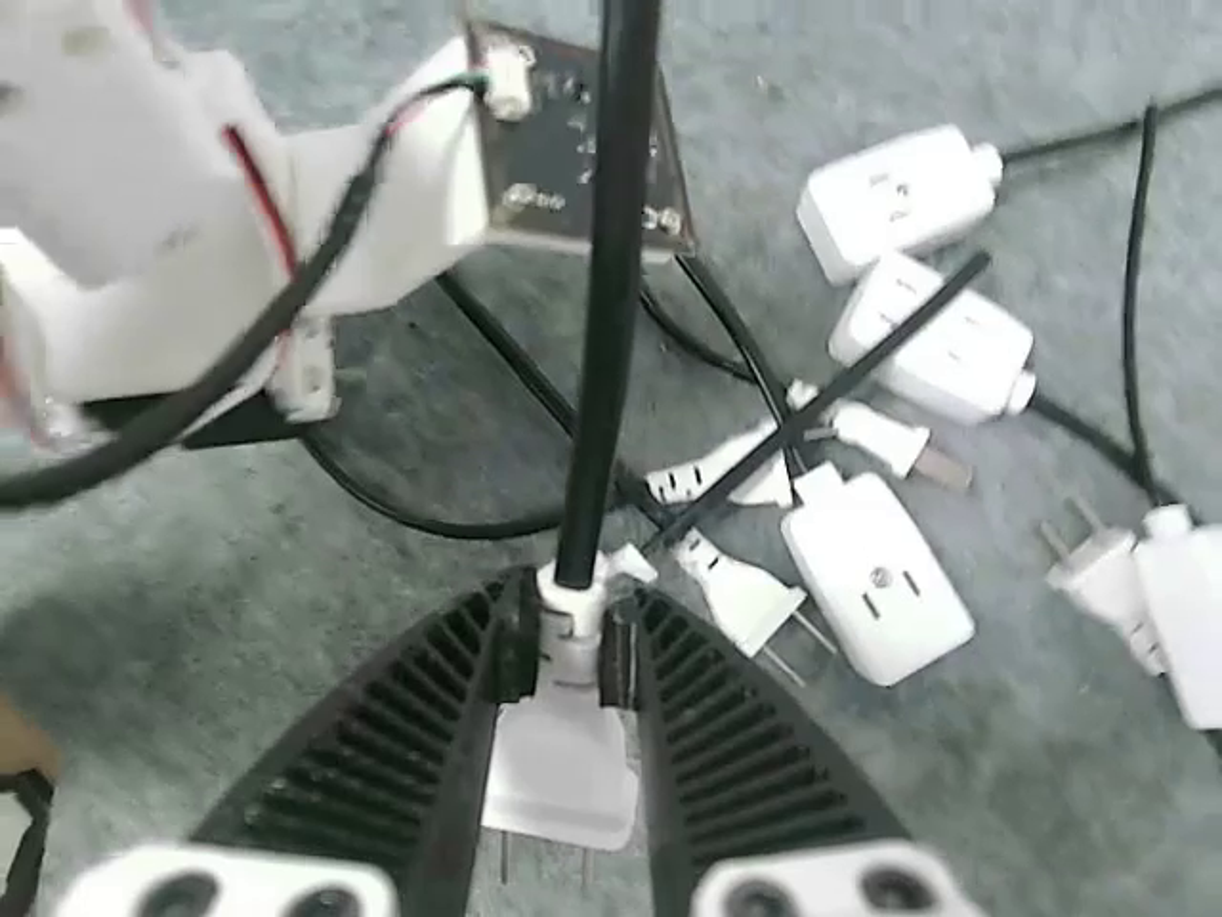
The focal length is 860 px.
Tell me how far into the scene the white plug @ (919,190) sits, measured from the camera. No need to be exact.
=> 0.25m.
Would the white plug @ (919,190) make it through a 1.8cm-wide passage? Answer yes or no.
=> No.
